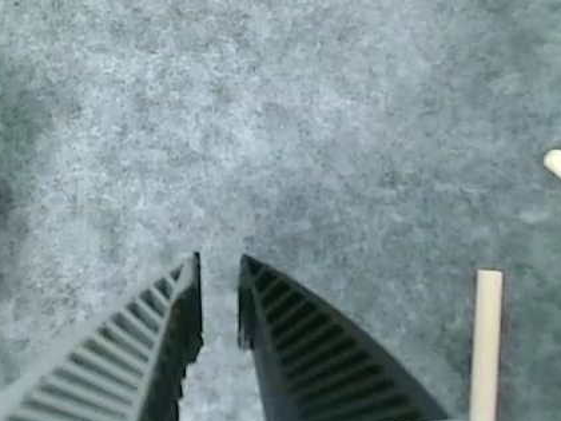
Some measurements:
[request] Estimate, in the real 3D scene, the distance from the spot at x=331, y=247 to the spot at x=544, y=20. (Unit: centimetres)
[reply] It's about 7.9 cm.
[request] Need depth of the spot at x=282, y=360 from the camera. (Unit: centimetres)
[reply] About 9.6 cm from the camera.
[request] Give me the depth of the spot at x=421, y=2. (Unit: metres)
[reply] Its depth is about 0.155 m.
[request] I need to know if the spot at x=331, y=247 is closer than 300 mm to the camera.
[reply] yes
